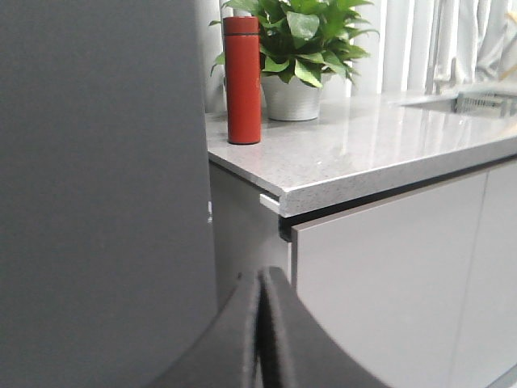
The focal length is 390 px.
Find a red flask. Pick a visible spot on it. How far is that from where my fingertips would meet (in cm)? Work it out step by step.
Where the fingertips would meet: at (263, 293), depth ≈ 11.7 cm
Red flask: at (242, 79), depth ≈ 81.5 cm
Forward = object depth - fingertip depth = 81.5 - 11.7 = 69.8 cm
Right of the fingertips ≈ -4.0 cm
Down from the fingertips ≈ -25.0 cm
Straight-line distance = √(forward² + right² + down²) = √(69.8² + (-4.0)² + (-25.0)²) = 74.2 cm
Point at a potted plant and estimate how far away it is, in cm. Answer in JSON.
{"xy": [295, 48], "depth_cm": 93.8}
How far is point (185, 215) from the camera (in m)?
0.465
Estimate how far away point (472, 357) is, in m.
1.173
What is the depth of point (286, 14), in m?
0.914
